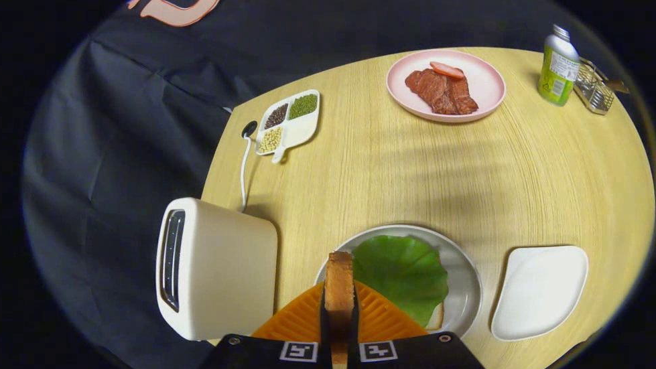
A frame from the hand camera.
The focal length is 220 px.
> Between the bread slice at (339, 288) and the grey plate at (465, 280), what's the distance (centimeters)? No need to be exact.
17 centimeters
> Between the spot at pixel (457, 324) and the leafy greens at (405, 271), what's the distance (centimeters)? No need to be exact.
10 centimeters
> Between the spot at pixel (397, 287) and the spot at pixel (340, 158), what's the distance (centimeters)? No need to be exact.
24 centimeters
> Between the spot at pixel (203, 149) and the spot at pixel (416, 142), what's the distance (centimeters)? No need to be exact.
89 centimeters
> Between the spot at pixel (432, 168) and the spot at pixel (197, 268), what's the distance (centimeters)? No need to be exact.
33 centimeters
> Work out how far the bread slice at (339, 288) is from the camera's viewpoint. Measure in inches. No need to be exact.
The depth is 4 inches.
